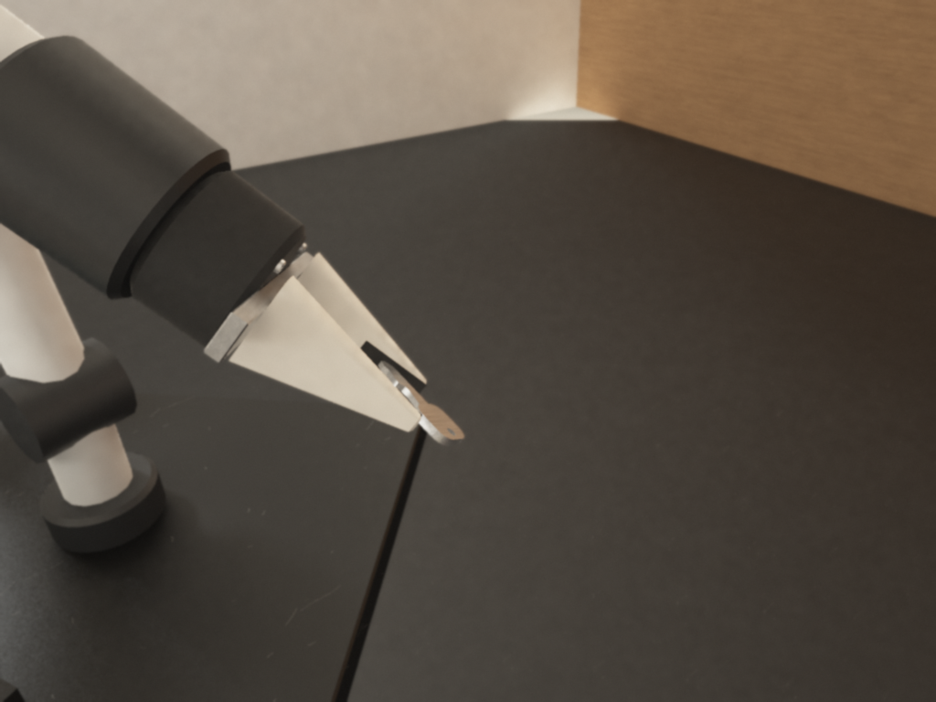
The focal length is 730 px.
the key near (428, 411) z distance from camera - 26.9 cm
Distance (the spot at pixel (625, 192), the key near (428, 411)) - 314.9 cm
lens-to-spot at pixel (658, 186) distance - 330.3 cm
spatial distance the spot at pixel (59, 192) to the spot at pixel (602, 643) - 125.7 cm
the spot at pixel (193, 414)/the spot at pixel (223, 248) farther from lens - the spot at pixel (193, 414)
excess range of the spot at pixel (625, 192) relative to the spot at pixel (59, 192) - 302.9 cm
the spot at pixel (125, 526) depth value - 55.9 cm
distance camera to the spot at pixel (602, 643) - 128.1 cm
